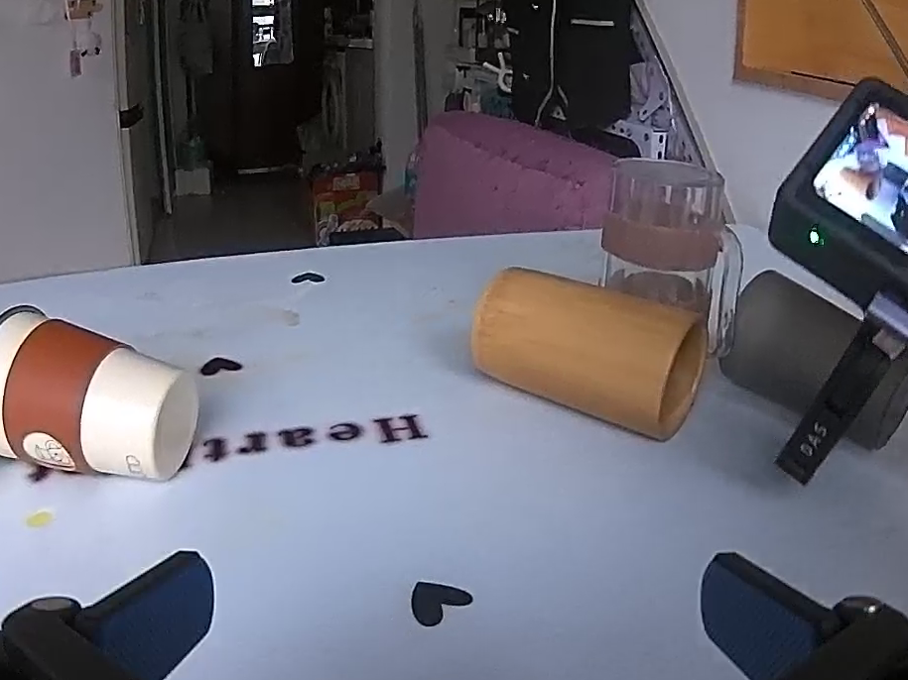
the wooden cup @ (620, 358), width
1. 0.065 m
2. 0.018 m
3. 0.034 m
1. 0.065 m
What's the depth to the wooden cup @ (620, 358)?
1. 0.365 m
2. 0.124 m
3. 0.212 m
1. 0.365 m
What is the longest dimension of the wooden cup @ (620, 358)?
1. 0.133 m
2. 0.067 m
1. 0.133 m
